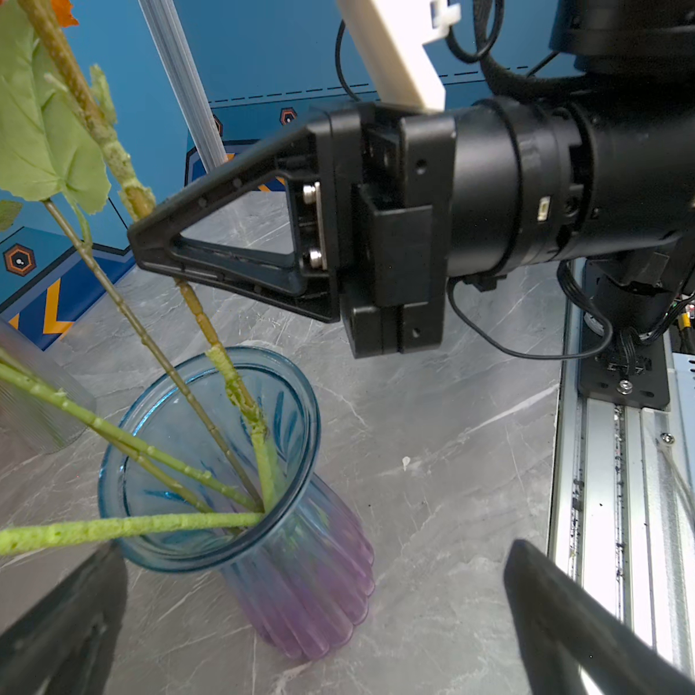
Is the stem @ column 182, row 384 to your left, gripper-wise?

Yes

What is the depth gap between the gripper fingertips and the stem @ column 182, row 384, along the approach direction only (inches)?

Approx. 4.1 in

